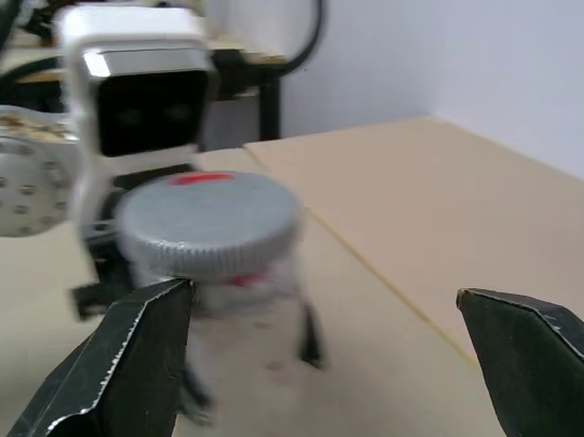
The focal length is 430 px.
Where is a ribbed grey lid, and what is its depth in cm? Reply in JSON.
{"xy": [192, 226], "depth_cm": 11.0}
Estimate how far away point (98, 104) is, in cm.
14.0
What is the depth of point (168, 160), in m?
0.177
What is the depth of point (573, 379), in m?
0.064
